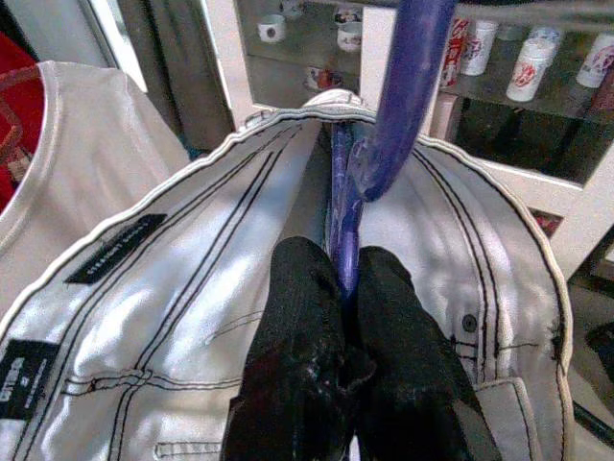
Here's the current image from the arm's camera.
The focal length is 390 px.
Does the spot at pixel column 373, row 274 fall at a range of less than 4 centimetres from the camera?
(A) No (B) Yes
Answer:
(A)
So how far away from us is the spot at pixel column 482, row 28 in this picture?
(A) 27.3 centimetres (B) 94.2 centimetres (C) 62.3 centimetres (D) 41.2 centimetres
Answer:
(C)
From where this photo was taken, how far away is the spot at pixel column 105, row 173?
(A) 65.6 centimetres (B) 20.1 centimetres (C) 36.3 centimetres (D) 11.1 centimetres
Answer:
(C)
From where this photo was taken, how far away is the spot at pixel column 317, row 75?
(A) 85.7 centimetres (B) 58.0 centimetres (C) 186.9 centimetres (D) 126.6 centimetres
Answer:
(A)
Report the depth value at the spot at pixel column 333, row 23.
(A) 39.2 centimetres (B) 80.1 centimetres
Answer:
(B)
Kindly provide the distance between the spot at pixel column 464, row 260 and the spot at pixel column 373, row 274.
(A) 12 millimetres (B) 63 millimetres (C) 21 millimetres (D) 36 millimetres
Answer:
(B)
